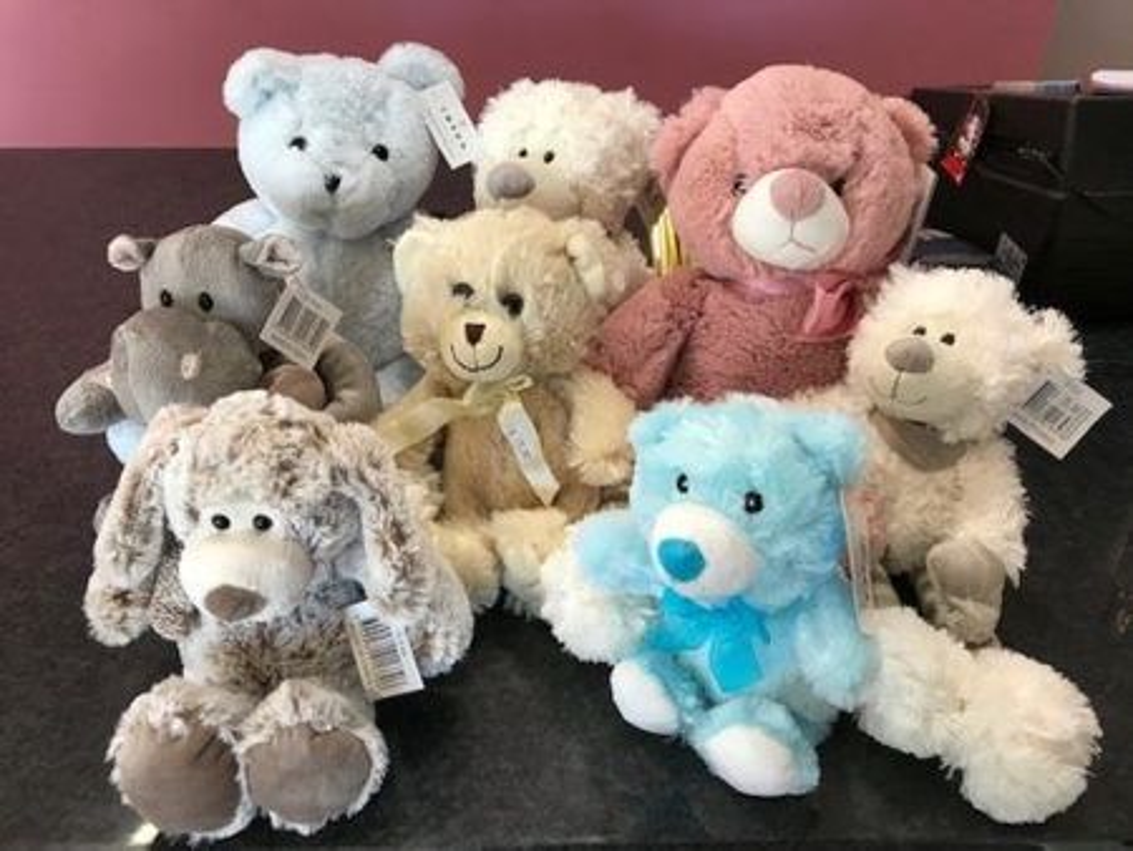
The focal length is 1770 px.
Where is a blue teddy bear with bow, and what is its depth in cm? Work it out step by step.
Pixel: (736, 587)
Edges: (721, 401), (751, 794)
Span in pixels = √((751 − 721)² + (794 − 401)²) = 394 px
Actual span ≈ 20.4 cm
Depth = focal length × actual span ÷ span in pixels = 1770 × 20.4 ÷ 394 = 91.6 cm
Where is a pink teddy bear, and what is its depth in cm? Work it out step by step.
Pixel: (769, 235)
Edges: (648, 406), (862, 86)
Span in pixels = √((862 − 648)² + (406 − 86)²) = 385 px
Actual span ≈ 23.1 cm
Depth = focal length × actual span ÷ span in pixels = 1770 × 23.1 ÷ 385 = 106.2 cm
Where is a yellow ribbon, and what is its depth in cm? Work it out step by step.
Pixel: (446, 411)
Edges: (378, 434), (529, 381)
Span in pixels = √((529 − 378)² + (434 − 381)²) = 160 px
Actual span ≈ 9.7 cm
Depth = focal length × actual span ÷ span in pixels = 1770 × 9.7 ÷ 160 = 107.3 cm
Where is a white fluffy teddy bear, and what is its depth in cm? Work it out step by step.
Pixel: (950, 431)
Edges: (950, 270), (952, 633)
Span in pixels = √((952 − 950)² + (633 − 270)²) = 363 px
Actual span ≈ 21.0 cm
Depth = focal length × actual span ÷ span in pixels = 1770 × 21.0 ÷ 363 = 102.4 cm
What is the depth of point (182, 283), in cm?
101.8
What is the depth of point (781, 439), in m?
0.90
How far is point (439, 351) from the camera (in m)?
1.06
